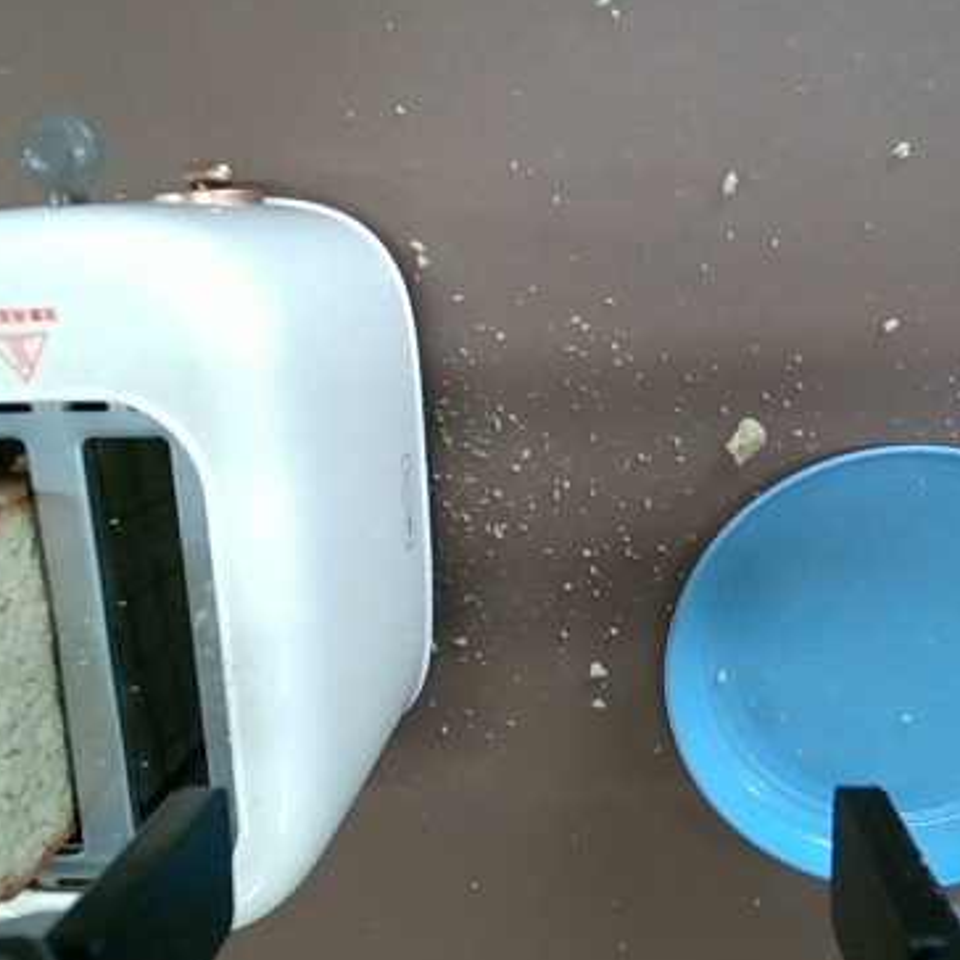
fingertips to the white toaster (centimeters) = 16.1
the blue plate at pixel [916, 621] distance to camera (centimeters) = 43.2
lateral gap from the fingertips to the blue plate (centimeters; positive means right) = 14.4
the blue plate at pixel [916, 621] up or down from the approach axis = down
